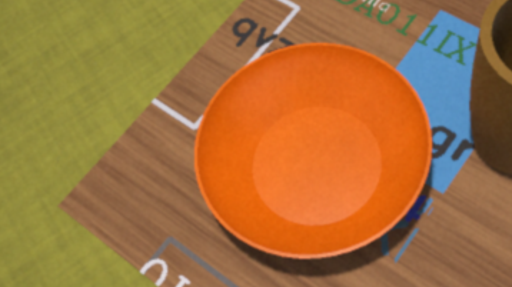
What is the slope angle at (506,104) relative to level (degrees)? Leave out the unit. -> 89
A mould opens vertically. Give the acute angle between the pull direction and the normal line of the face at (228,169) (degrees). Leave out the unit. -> 44
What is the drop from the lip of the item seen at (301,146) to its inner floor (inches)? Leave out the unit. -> 1.0
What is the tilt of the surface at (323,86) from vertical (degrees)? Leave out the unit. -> 48
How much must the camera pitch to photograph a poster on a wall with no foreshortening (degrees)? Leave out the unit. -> 62
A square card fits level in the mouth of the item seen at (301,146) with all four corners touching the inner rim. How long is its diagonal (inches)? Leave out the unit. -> 4.4
